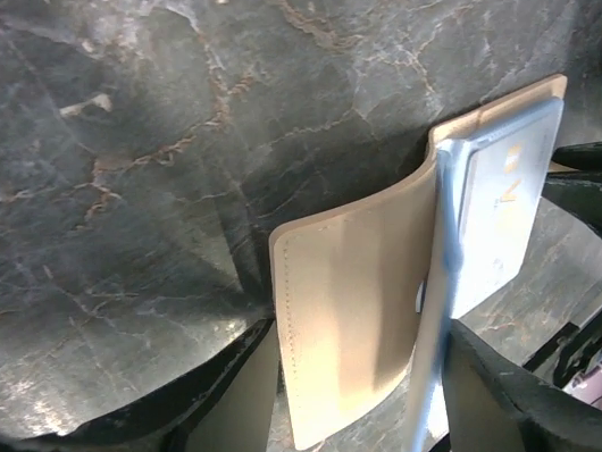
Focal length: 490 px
Determine whether the tan leather-like folding card holder at (352, 252) is within 1.2 cm of the end-effector fingertips. Reply YES or NO.
Answer:
NO
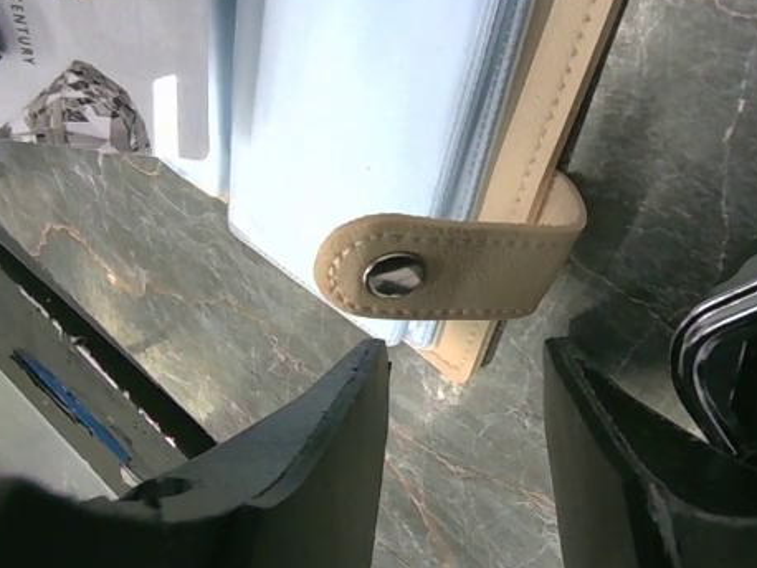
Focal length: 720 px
Determine whether the card holder at (493, 258) is within 3 cm of the end-effector fingertips. Reply YES or NO.
Answer:
NO
